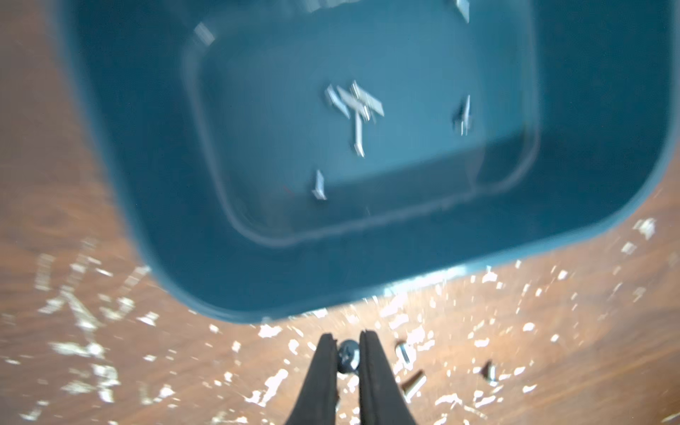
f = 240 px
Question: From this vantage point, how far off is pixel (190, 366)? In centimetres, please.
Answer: 17.8cm

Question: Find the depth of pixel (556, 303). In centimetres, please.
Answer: 19.2cm

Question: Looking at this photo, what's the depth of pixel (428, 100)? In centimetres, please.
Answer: 15.7cm

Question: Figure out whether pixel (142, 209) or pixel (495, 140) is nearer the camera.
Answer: pixel (142, 209)

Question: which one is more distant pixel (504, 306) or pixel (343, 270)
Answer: pixel (504, 306)

